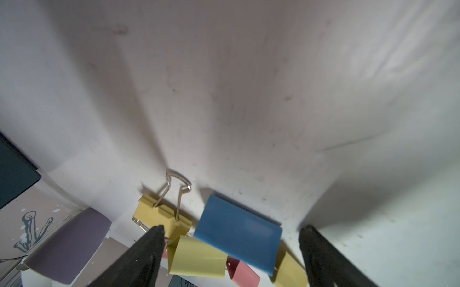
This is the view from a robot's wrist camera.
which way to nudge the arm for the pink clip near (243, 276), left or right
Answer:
Right.
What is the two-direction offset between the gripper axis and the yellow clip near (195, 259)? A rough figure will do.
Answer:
31 mm left; 57 mm down.
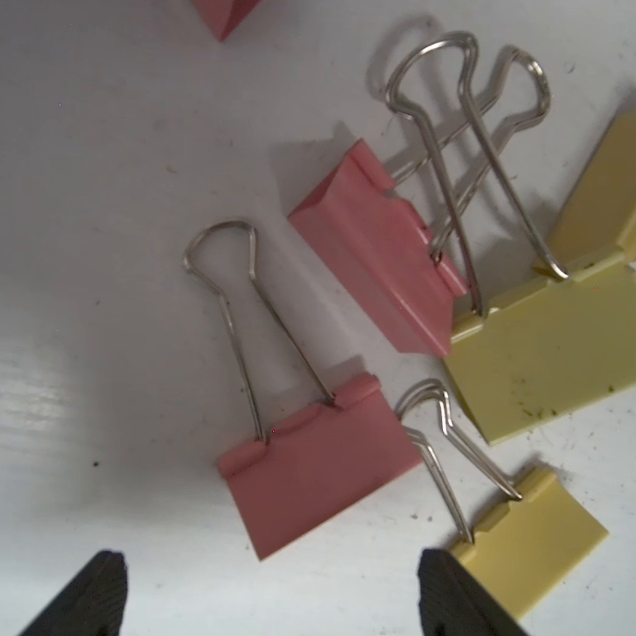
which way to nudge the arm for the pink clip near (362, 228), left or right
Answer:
Right.
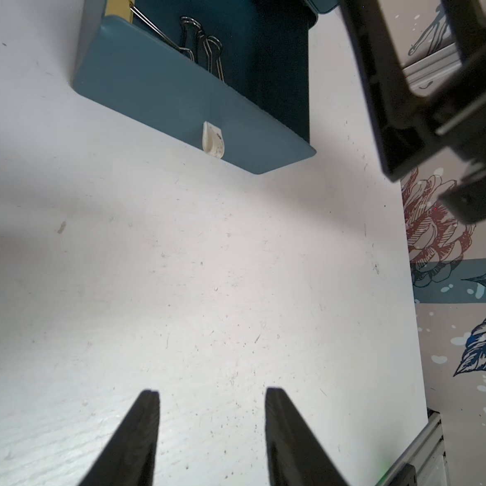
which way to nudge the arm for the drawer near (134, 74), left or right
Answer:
Left.
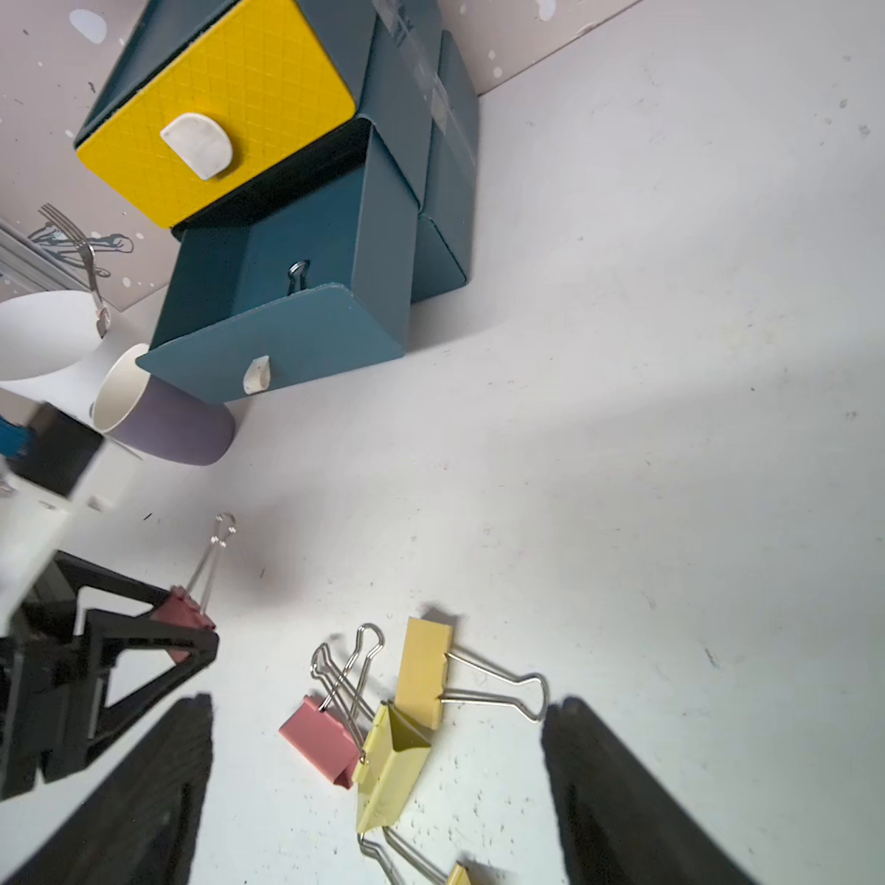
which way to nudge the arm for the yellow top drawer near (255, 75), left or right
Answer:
Left.
